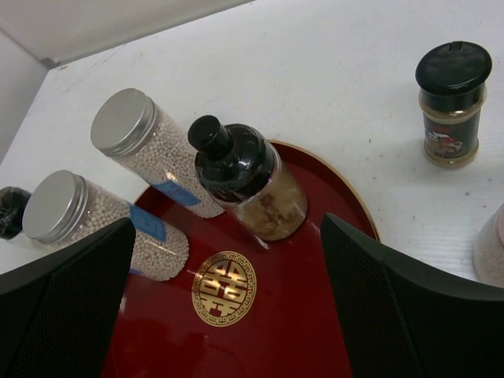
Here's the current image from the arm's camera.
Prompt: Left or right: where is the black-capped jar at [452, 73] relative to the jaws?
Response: right

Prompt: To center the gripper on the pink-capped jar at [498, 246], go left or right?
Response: right

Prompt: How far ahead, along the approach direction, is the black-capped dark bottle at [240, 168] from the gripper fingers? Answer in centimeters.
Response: 8.2

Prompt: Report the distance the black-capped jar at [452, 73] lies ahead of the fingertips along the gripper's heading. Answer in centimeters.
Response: 10.4

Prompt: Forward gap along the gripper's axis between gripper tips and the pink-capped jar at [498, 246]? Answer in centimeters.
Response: 1.2

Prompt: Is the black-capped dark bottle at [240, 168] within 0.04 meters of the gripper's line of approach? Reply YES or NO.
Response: NO.

